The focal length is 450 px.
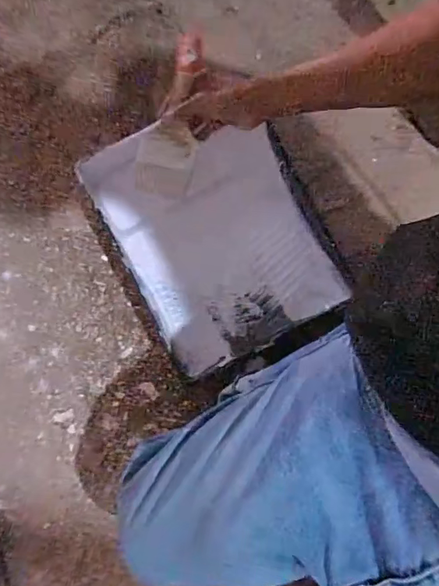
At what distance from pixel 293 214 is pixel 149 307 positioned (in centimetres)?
25.7

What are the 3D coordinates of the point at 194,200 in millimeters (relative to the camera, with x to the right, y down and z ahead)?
(-38, -137, 671)

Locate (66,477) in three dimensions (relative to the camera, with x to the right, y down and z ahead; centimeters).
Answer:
(-21.1, 25.4, 62.1)

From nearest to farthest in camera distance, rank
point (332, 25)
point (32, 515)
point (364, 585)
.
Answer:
point (364, 585)
point (32, 515)
point (332, 25)

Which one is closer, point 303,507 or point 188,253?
point 303,507

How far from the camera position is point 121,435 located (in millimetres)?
637

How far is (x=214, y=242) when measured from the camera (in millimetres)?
676

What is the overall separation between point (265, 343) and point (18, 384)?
14.10 inches

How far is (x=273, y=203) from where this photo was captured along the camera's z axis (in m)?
0.678

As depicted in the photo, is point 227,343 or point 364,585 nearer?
point 364,585

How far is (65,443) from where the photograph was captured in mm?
632

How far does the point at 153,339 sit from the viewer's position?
0.662m

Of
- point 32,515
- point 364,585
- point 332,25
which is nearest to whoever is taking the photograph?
point 364,585

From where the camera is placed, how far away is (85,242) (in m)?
0.708

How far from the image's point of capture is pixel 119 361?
2.180 feet

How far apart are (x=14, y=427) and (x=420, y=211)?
0.683 m

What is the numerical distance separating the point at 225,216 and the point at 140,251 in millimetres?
137

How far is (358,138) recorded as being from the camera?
2.346 feet

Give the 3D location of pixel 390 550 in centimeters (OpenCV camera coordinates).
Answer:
(13.8, 20.8, 36.4)

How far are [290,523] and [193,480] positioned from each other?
9.8 cm

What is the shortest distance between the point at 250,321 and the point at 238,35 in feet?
1.721

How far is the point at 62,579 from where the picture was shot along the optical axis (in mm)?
583

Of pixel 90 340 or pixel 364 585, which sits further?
pixel 90 340
